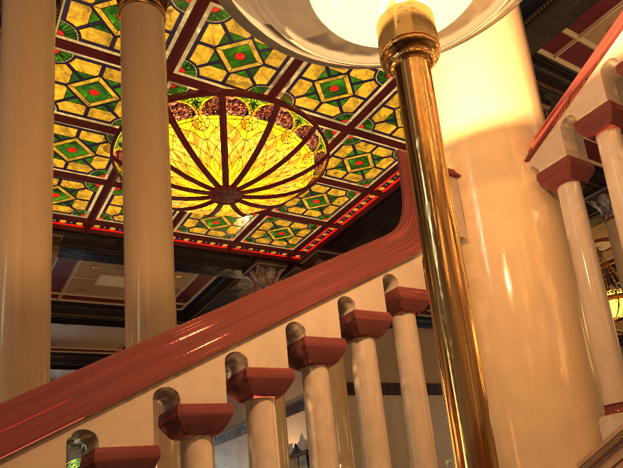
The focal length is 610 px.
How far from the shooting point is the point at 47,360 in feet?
12.8

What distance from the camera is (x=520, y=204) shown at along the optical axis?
61.2 inches

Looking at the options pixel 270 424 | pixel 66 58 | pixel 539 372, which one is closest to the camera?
pixel 270 424

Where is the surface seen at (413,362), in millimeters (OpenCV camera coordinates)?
(234, 287, 1344)

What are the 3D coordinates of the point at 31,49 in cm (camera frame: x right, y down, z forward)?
(-196, -125, 473)

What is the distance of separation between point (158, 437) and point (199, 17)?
4460 mm

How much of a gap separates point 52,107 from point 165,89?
0.89 m

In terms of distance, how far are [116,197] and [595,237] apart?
9770 mm

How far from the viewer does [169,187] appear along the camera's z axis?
489 cm

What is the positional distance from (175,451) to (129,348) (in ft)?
10.6

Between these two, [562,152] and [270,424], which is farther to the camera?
[562,152]

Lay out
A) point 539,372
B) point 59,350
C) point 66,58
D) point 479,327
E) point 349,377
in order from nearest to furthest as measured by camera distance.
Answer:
point 539,372, point 479,327, point 66,58, point 349,377, point 59,350

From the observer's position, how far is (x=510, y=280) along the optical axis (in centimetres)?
148

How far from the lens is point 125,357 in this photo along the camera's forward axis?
1.04m

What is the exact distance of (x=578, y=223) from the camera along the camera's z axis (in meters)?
1.47

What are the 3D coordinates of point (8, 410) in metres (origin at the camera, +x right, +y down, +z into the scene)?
(-0.45, 0.26, 0.92)

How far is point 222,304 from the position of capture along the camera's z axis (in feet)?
44.8

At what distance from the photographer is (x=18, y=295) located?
3.93 m

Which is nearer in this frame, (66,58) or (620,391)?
(620,391)

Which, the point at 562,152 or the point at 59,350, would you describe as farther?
the point at 59,350

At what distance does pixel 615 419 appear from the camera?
4.13ft

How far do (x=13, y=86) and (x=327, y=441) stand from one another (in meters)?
4.22

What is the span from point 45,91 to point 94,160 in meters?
4.33
